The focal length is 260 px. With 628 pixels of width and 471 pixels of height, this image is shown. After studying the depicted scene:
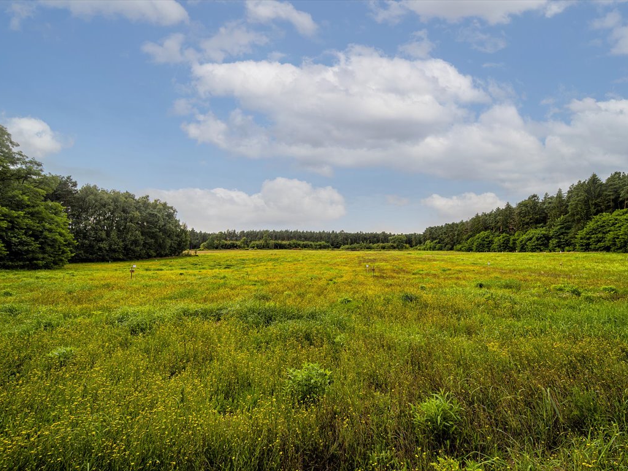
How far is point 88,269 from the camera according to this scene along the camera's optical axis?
31.9 m

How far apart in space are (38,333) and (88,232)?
52716 millimetres

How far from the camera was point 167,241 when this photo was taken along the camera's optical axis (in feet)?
208

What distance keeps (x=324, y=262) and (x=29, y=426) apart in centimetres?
3575

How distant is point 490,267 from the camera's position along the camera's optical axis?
2858 cm

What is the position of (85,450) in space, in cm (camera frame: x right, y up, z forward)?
(-275, -261, 327)

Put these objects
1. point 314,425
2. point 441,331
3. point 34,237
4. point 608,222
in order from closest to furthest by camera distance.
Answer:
point 314,425, point 441,331, point 34,237, point 608,222

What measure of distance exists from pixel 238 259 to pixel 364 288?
126 ft

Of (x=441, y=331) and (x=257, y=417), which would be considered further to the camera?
(x=441, y=331)

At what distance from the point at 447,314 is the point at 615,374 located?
4.69 meters

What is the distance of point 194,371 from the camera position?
17.7 ft

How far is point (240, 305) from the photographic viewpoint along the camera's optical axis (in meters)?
10.4

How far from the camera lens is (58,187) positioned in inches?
1936

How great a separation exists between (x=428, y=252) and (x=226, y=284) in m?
63.8

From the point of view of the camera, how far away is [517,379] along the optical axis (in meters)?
4.44

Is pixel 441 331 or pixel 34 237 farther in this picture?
pixel 34 237

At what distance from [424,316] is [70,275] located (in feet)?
97.2

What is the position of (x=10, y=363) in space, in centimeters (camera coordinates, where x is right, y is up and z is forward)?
(-628, -268, 569)

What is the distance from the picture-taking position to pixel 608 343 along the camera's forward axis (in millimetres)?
5672

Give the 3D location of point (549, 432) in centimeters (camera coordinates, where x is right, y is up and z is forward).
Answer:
(330, -275, 344)

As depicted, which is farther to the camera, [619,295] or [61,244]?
[61,244]

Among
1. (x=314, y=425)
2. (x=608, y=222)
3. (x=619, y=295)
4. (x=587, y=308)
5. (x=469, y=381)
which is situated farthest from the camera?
(x=608, y=222)

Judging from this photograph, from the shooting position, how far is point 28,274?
24132mm
